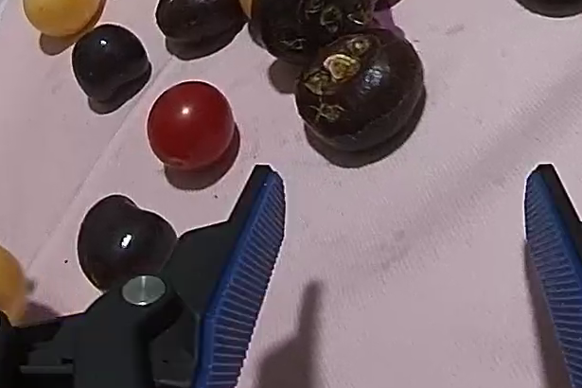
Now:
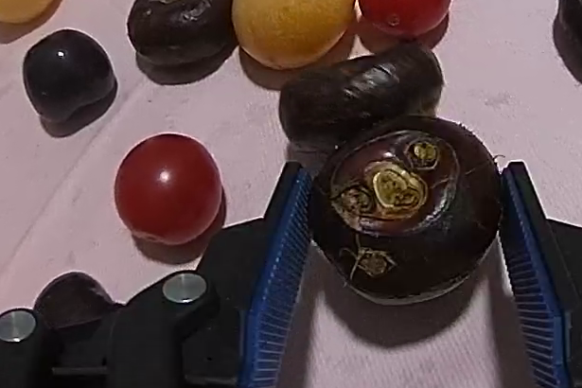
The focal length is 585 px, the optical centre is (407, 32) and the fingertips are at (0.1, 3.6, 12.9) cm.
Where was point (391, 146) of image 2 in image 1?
[341, 45]
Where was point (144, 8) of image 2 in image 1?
out of view
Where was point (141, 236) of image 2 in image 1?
[169, 162]
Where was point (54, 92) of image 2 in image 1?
[98, 73]
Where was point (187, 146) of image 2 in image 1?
[205, 88]
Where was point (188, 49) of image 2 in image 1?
[205, 23]
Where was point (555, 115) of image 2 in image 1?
[500, 34]
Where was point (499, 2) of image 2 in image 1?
out of view
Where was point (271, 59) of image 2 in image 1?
[269, 22]
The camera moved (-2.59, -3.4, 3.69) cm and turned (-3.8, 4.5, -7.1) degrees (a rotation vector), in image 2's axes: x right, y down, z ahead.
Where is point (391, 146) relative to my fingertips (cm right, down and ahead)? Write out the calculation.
Match in image 1: (341, 45)
Lens distortion: small
Without the rotation = (341, 45) rotated by (3.8, -4.5, 7.1) degrees = (295, -5)
Disparity in y = -5 - 146 = -151 px
Pixels from centre = -5 - 32 = -37 px
Depth = (focal length · move down - pixels from centre · move ahead) / disparity = (585 · (-3.4) - (-37) · 3.69) / (-151) = (-1989 - (-136.53)) / (-151) = -1852.47 / (-151) = 12.3 cm
Right of the camera = (x - centre x) · depth / focal length = (391 - 407) · 12.3 / 585 = -0.3 cm
Down from the camera = (y - centre y) · depth / focal length = (146 - 32) · 12.3 / 585 = 2.4 cm
Offset = (right, down, depth) - fingertips = (-0.3, 2.4, 12.3) - (0.1, 3.6, 12.9) = (-0.4, -1.2, -0.6) cm
Between the fingers? maybe
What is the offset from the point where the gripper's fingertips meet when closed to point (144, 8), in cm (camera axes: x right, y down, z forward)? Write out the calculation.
Match in image 1: out of view, so can't triangulate
Depth by eye ≈ 18.2 cm
Right of the camera ≈ -8.9 cm
Down from the camera ≈ -0.8 cm
Offset = (right, down, depth) - fingertips = (-8.9, -0.8, 18.2) - (0.1, 3.6, 12.9) = (-9.0, -4.4, 5.3) cm
Between the fingers? no
